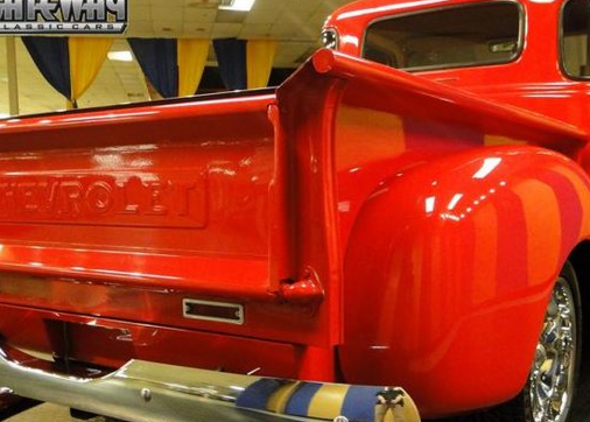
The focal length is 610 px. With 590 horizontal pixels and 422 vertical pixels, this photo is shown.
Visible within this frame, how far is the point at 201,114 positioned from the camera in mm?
1484

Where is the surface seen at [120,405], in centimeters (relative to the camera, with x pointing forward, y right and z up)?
(152, -43, -48)

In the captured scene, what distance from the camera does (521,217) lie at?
63.3 inches

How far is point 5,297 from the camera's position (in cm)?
195

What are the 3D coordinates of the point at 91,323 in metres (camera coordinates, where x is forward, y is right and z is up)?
(1.77, -0.59, -0.33)

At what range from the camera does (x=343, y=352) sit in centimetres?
147

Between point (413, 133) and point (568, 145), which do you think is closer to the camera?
point (413, 133)

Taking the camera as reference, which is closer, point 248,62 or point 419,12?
point 419,12

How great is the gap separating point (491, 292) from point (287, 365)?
1.76 ft

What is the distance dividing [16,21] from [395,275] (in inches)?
411

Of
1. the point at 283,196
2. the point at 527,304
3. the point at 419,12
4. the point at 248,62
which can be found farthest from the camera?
the point at 248,62

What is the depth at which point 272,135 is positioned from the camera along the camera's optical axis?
1.45 meters

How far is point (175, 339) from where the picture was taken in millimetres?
1652

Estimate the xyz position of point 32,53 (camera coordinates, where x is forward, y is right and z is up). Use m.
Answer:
(12.54, -5.31, 3.19)

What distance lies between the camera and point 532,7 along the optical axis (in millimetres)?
2819

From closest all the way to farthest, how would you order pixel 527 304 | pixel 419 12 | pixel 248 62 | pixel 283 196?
pixel 283 196, pixel 527 304, pixel 419 12, pixel 248 62

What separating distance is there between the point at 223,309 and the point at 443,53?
7.05ft

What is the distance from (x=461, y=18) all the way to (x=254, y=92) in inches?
77.6

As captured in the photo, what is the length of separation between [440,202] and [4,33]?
1084cm

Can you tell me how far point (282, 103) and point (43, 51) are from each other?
12728 mm

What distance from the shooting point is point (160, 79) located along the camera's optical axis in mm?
13293

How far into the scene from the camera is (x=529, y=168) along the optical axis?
1.73 meters

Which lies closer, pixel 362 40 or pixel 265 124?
pixel 265 124
